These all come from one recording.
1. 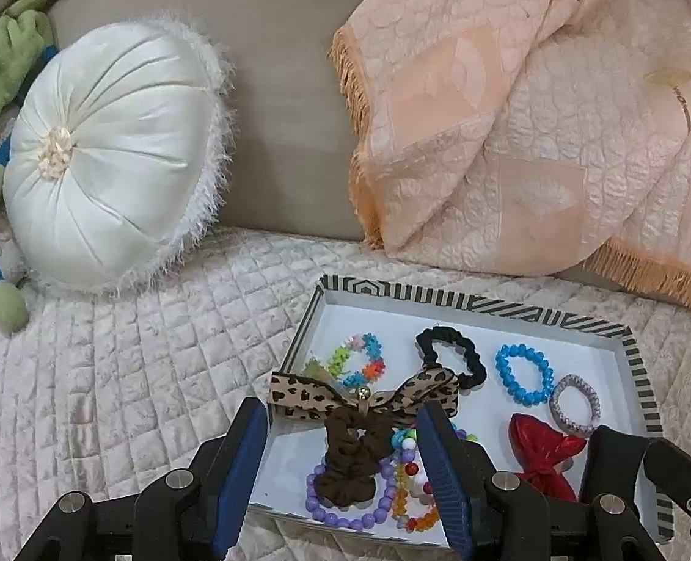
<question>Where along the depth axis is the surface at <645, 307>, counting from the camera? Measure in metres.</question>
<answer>Close to 0.387m.</answer>
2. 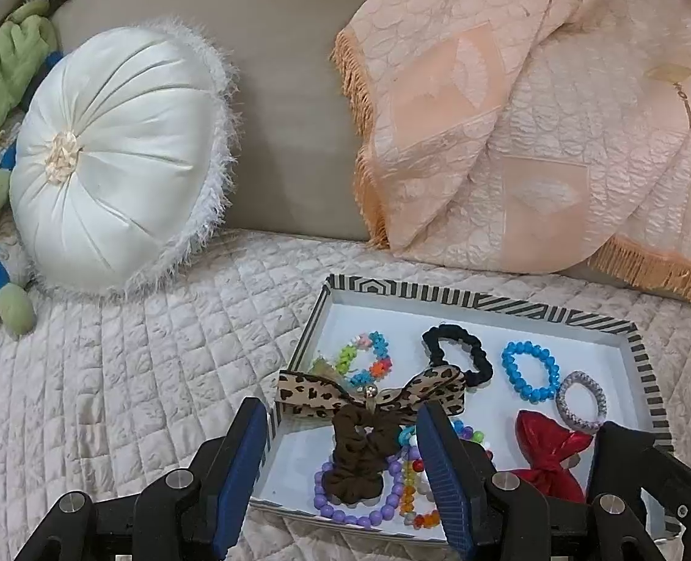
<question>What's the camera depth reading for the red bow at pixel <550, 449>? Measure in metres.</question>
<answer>0.234m.</answer>
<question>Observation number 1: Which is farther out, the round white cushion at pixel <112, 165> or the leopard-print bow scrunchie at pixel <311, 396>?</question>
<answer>The farther one is the round white cushion.</answer>
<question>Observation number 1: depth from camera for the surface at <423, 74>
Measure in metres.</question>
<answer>About 0.346m from the camera.</answer>
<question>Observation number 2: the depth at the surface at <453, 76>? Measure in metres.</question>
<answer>The depth is 0.341m.</answer>
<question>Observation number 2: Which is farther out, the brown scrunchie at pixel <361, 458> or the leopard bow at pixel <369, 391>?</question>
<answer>The farther one is the leopard bow.</answer>
